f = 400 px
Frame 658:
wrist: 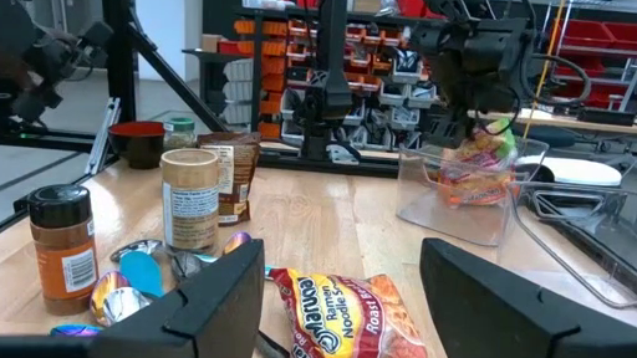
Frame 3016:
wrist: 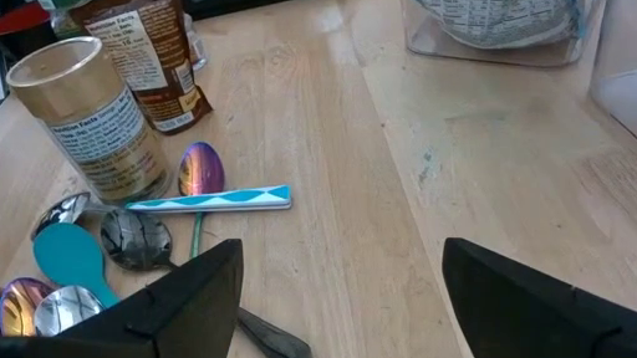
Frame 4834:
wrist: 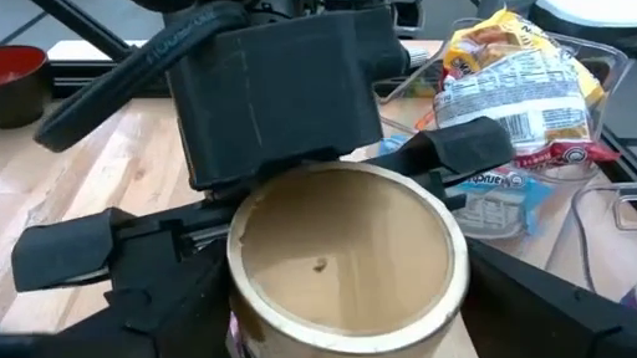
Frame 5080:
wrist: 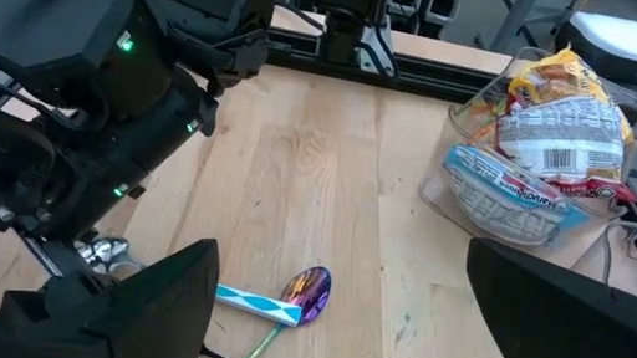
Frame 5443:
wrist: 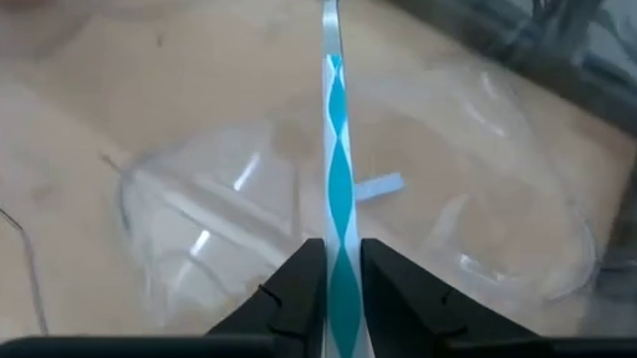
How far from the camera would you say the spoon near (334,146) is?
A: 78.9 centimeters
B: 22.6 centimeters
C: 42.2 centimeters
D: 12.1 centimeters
D

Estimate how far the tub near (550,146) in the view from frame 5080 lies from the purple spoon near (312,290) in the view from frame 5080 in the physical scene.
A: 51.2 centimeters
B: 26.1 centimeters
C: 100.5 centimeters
B

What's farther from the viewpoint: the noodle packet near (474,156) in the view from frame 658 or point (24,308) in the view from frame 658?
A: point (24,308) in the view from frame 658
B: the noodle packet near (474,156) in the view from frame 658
B

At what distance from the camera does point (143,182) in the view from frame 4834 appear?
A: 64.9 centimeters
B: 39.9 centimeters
B

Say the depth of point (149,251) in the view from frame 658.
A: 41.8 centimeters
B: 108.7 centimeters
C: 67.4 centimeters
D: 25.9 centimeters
A

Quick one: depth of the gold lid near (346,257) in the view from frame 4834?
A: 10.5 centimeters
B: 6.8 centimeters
A

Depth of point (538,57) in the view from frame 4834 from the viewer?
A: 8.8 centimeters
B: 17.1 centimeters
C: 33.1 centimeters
C

